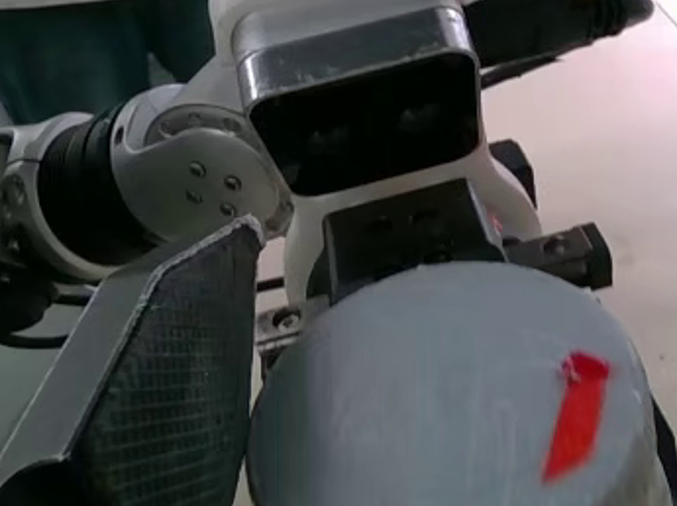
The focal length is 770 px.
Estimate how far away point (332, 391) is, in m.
0.092
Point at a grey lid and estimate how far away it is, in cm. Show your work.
Location: (401, 432)
Edge pixels: (250, 452), (647, 388)
Size in the image = √((647 − 250)² + (452 − 388)²) = 402 px
Real size ≈ 4.6 cm
Distance = focal length × real size / size in the image = 770 × 4.6 / 402 = 8.8 cm
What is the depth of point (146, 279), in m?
0.076
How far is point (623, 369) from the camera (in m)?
0.087
